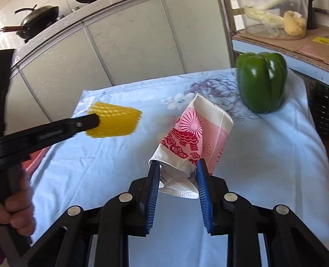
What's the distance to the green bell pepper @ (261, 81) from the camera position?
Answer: 189 millimetres
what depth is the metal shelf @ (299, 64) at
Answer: 261 millimetres
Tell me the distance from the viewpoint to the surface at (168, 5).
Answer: 700 millimetres
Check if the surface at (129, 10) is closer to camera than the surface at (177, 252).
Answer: no
